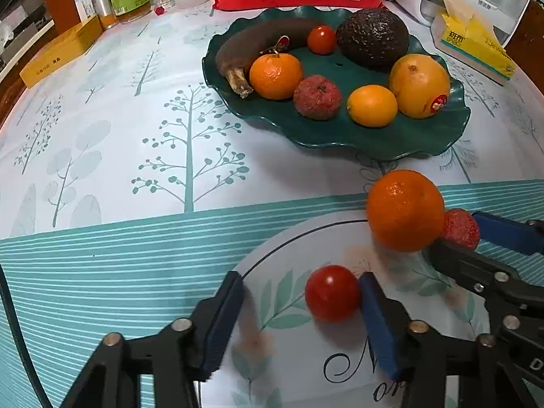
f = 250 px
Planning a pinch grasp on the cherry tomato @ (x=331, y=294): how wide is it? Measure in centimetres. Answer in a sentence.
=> To fit around the cherry tomato @ (x=331, y=294), the fingers should spread 2.6 centimetres.
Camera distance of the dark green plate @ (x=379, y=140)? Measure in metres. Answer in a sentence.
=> The estimated depth of the dark green plate @ (x=379, y=140) from the camera is 0.155 metres.
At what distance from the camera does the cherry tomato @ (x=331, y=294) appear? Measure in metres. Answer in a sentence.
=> The cherry tomato @ (x=331, y=294) lies at roughly 0.107 metres from the camera.
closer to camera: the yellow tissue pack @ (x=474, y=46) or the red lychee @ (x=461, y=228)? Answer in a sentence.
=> Comparing the yellow tissue pack @ (x=474, y=46) with the red lychee @ (x=461, y=228), the nearer to the camera is the red lychee.
